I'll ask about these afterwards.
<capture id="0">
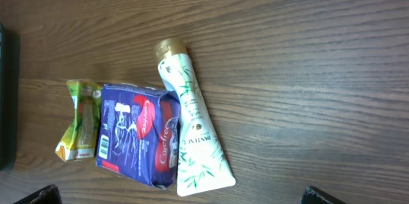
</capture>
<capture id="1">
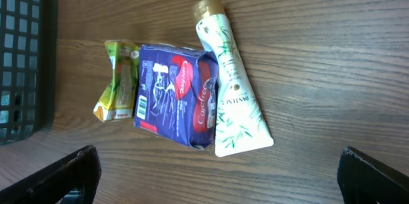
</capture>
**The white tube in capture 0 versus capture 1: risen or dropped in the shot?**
dropped

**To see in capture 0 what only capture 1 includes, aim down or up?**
down

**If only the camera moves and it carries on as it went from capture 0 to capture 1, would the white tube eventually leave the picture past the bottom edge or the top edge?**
the top edge

